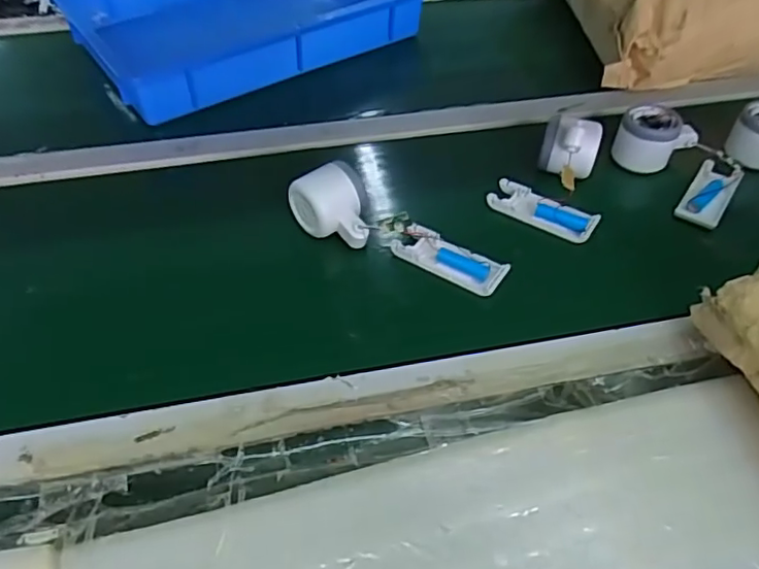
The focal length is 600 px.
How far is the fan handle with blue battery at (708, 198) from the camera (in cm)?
61.2
